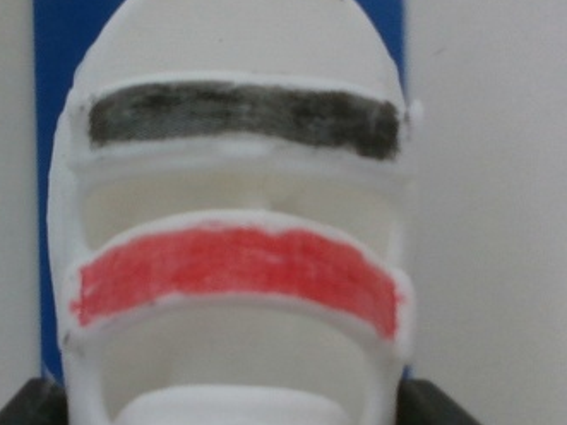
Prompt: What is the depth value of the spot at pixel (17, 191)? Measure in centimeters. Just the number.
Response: 19.2

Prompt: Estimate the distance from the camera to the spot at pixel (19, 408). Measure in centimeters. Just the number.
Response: 9.8

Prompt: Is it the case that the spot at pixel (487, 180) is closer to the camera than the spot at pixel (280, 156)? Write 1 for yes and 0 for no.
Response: 0

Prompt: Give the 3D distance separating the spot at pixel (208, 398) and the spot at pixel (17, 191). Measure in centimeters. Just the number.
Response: 11.5

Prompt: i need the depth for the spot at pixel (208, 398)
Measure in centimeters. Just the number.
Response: 9.8

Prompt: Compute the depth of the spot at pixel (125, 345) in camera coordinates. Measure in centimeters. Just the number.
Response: 10.4

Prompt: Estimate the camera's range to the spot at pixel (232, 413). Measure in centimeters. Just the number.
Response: 9.5

